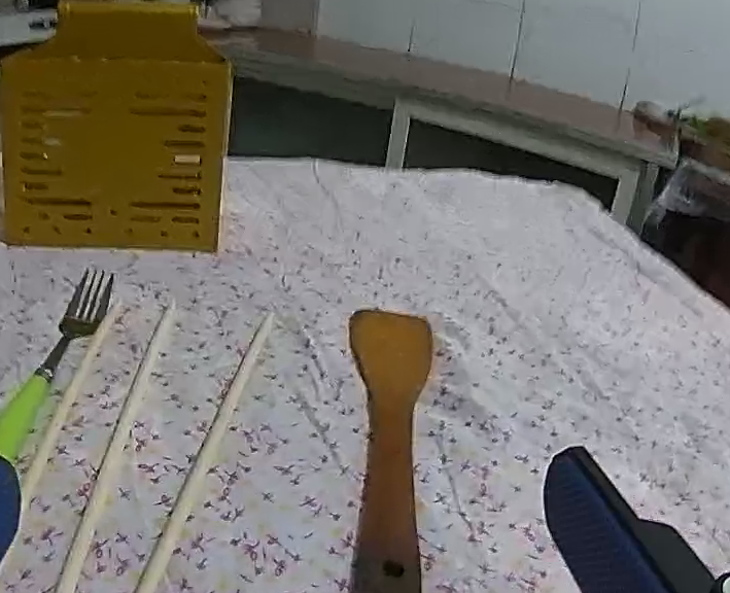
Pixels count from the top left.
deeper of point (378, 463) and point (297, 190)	point (297, 190)
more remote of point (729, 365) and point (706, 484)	point (729, 365)
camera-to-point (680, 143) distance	123 centimetres
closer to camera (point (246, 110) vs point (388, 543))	point (388, 543)
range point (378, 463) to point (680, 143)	125 centimetres
